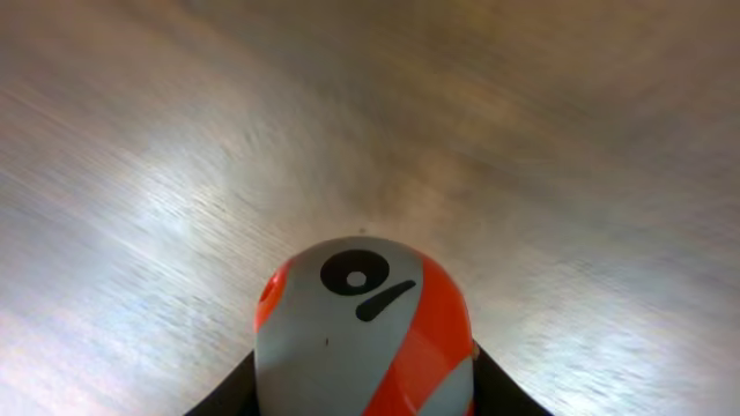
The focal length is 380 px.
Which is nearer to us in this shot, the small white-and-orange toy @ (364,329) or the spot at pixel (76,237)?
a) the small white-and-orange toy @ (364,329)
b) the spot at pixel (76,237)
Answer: a
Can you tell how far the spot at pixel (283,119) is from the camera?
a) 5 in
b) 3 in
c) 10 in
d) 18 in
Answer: a
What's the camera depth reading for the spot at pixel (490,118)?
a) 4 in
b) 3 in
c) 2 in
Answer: a
